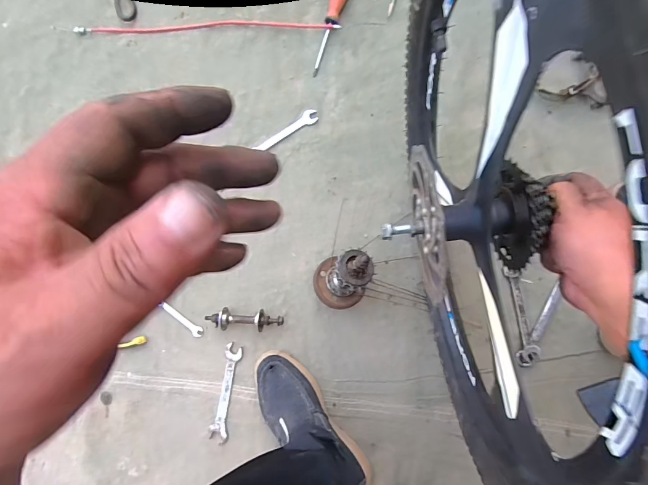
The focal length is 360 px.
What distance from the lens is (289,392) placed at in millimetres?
597

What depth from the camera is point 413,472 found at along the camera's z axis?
0.600 meters

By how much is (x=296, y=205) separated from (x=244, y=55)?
0.300m

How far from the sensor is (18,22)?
73.3 cm

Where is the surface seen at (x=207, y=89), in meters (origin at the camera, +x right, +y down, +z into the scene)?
(-0.044, -0.058, 0.135)

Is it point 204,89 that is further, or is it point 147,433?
point 147,433

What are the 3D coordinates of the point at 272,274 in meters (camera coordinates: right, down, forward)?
(-0.094, 0.058, 0.659)

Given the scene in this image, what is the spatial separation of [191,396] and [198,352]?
0.265ft

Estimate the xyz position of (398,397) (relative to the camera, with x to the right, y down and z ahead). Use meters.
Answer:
(0.127, 0.263, 0.612)

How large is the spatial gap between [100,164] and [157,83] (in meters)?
0.695

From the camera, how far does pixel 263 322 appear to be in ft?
2.079

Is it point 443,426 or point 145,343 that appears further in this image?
point 145,343

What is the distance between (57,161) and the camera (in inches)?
4.27

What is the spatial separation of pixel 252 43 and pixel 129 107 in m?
0.645

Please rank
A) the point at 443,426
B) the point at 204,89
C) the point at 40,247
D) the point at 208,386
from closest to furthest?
the point at 40,247 < the point at 204,89 < the point at 443,426 < the point at 208,386

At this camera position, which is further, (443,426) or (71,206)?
(443,426)

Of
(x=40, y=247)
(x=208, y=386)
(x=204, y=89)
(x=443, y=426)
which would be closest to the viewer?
(x=40, y=247)

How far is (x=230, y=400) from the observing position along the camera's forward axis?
2.156ft

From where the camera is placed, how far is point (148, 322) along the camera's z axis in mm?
683

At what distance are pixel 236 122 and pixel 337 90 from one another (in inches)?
7.81

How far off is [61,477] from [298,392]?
21.52 inches

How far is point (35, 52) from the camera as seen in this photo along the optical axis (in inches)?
28.88

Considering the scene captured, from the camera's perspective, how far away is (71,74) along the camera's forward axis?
2.369ft
